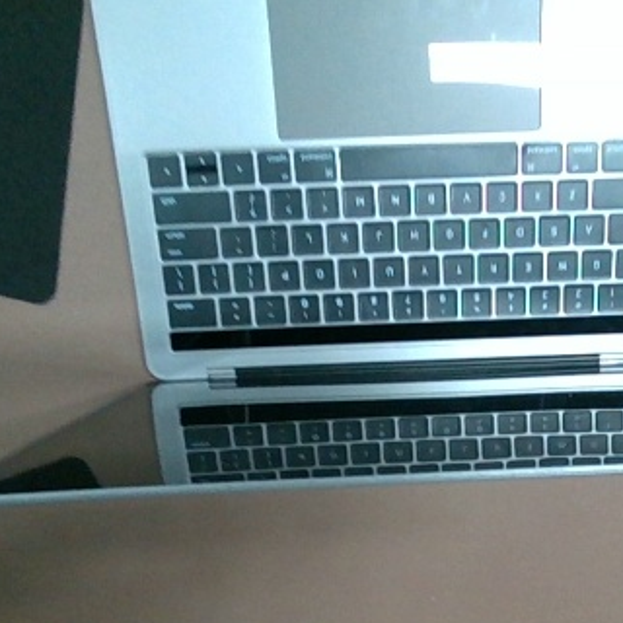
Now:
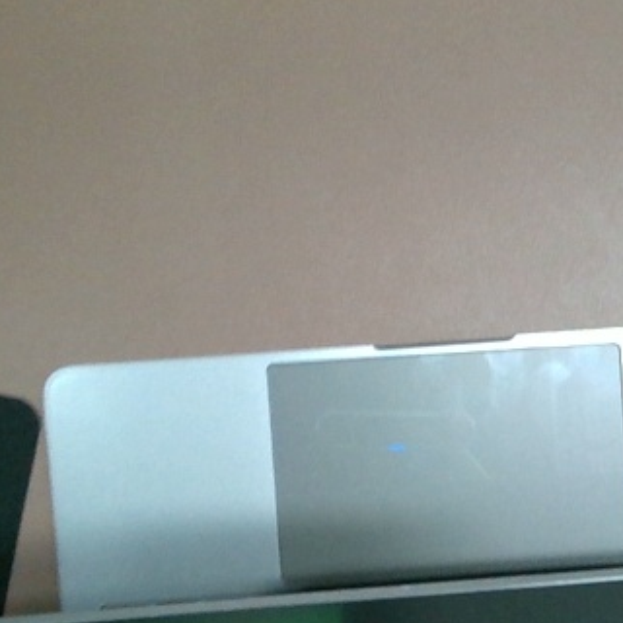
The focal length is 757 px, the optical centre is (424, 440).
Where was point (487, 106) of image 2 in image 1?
out of view
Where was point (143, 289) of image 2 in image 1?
out of view
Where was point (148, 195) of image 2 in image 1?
out of view
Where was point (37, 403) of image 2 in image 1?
out of view
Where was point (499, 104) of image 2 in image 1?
out of view
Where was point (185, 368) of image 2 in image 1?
out of view
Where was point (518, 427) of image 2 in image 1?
[459, 21]
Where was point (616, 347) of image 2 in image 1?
out of view
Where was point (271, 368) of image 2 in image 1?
out of view
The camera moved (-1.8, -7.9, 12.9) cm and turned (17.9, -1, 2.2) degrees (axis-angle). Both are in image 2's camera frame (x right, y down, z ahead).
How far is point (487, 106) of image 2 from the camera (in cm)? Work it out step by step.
In image 1: out of view, so can't triangulate
Depth by eye ≈ 29.5 cm
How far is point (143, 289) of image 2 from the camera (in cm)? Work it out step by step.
In image 1: out of view, so can't triangulate
Depth by eye ≈ 29.2 cm
